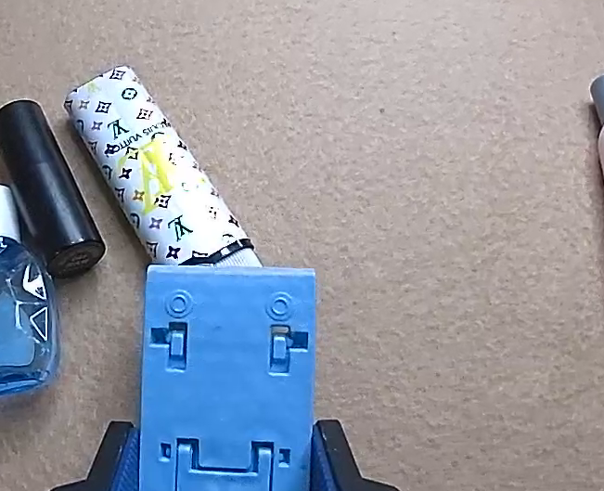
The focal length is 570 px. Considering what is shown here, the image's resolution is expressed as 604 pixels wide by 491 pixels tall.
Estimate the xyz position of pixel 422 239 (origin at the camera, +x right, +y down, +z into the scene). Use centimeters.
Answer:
(3.3, -0.2, 15.3)

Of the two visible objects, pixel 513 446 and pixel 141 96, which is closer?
pixel 513 446

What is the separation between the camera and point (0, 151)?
143mm

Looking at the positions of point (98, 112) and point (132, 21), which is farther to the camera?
point (132, 21)

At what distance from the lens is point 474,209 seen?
0.159 meters

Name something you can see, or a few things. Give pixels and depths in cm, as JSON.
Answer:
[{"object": "blue phone stand", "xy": [224, 444], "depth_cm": 11.2}, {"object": "tan mat", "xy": [452, 90], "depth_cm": 17.5}, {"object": "eye-drop bottle", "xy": [2, 322], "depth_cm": 12.3}]

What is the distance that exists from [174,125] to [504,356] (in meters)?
0.112

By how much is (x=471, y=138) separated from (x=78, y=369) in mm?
130

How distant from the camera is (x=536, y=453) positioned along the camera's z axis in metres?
0.133

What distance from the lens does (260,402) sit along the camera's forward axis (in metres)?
0.115

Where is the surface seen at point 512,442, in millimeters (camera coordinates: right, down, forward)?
(55, 49, 134)

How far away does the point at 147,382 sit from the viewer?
11.3 cm

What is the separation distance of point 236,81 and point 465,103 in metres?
0.072

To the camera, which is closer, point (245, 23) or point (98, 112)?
point (98, 112)

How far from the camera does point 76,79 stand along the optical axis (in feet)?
0.549

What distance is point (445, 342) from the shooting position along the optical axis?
14.3 centimetres

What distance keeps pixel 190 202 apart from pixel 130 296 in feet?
0.094

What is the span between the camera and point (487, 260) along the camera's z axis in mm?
153
